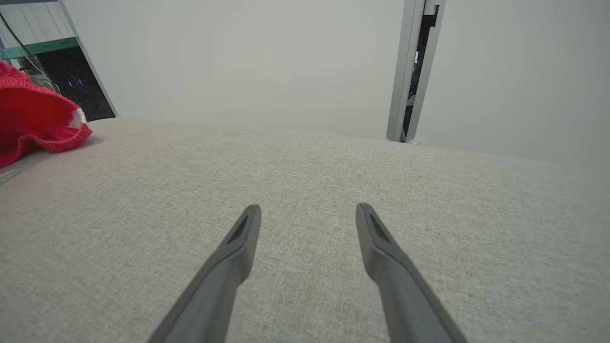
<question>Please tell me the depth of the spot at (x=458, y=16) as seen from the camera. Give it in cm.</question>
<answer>40.5</answer>
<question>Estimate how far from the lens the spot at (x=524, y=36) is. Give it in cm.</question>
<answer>38.2</answer>
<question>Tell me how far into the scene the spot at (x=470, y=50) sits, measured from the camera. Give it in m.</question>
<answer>0.423</answer>
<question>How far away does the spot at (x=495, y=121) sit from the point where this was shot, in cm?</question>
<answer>46.6</answer>
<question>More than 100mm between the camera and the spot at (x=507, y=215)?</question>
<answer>yes</answer>
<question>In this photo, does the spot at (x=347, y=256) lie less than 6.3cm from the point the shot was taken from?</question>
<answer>no</answer>
